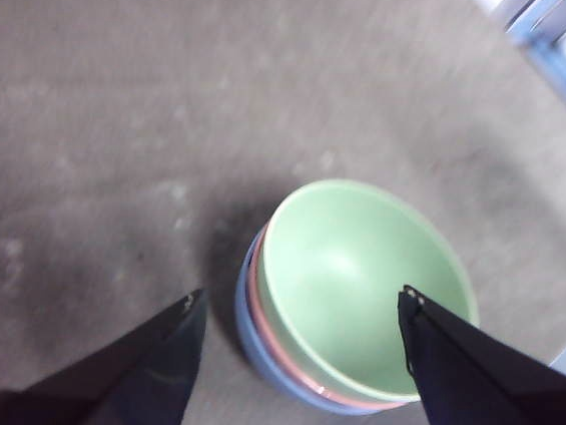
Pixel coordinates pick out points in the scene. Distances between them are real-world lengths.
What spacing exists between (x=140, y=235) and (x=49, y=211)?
2.57 inches

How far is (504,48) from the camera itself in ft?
2.800

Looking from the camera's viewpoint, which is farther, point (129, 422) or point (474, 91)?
point (474, 91)

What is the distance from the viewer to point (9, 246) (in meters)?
0.321

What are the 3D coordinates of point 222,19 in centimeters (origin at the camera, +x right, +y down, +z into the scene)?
(-7.1, -22.9, 54.4)

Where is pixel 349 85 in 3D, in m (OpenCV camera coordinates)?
(0.085, -0.163, 0.581)

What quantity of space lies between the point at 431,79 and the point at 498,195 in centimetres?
20.6

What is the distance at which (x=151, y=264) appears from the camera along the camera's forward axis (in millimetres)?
353

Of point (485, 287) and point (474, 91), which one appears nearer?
point (485, 287)

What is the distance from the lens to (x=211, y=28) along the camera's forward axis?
52.8 cm

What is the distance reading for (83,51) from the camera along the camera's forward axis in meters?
0.434

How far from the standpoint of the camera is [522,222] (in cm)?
58.4

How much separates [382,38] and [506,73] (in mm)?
277

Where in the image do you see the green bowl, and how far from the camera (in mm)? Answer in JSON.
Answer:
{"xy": [363, 281], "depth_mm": 373}

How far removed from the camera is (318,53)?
589 mm

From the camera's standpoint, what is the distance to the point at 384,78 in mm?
623

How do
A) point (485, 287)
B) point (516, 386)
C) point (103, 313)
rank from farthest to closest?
point (485, 287)
point (103, 313)
point (516, 386)

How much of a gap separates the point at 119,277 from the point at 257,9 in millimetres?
402
